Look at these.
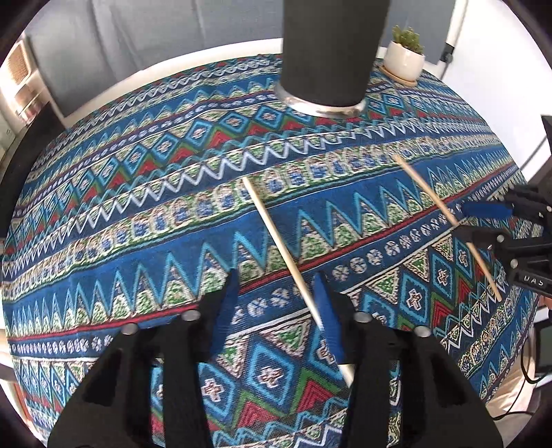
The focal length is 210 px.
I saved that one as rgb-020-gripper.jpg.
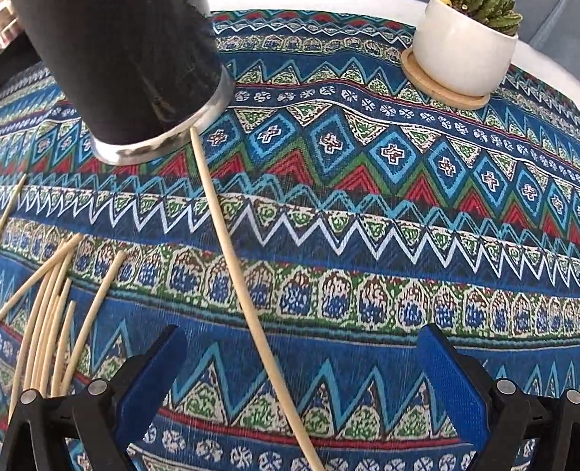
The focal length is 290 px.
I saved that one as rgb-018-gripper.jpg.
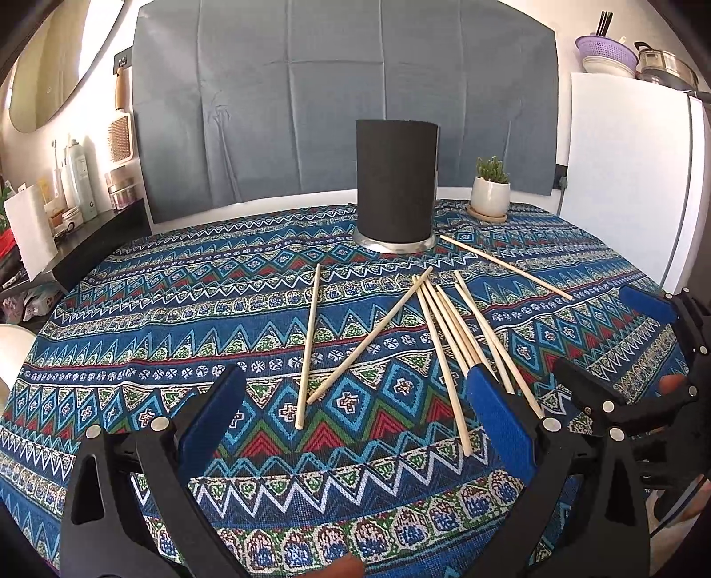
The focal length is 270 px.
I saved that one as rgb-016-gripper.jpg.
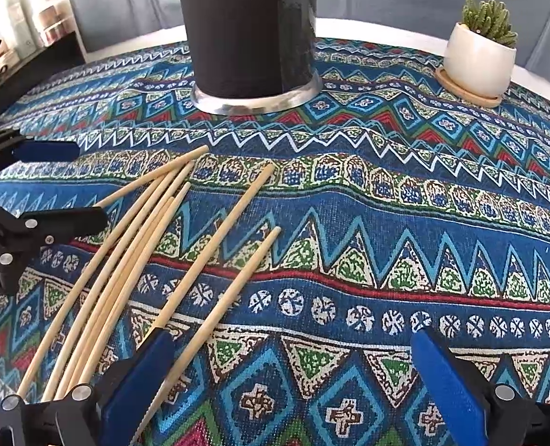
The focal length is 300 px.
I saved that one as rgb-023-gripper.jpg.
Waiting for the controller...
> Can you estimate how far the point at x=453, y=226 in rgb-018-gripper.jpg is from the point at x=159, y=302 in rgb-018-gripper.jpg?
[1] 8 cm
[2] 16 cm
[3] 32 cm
2
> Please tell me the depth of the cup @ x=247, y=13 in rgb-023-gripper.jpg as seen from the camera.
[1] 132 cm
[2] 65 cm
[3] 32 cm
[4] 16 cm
4
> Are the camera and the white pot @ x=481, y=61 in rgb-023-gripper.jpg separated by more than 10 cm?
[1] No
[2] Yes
2
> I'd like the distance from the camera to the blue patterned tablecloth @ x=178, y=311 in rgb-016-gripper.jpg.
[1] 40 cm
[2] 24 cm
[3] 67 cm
2
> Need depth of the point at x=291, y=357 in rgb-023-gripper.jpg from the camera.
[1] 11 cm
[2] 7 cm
1
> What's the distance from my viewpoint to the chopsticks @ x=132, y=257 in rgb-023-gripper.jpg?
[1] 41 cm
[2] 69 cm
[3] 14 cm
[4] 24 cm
3
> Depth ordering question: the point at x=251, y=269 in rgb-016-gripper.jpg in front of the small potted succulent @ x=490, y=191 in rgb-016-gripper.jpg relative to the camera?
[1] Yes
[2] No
1
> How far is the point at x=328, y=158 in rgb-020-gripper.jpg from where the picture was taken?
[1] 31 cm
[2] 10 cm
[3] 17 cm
3
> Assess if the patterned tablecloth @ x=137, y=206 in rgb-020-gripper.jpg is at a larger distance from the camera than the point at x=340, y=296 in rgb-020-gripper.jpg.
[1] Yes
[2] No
1
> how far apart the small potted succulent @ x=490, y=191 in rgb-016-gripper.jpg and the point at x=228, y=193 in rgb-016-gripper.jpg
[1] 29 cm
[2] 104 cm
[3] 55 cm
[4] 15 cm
3
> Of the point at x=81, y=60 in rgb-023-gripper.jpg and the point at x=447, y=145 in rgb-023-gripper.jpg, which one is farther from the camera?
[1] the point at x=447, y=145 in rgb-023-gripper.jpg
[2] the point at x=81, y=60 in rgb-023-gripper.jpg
2
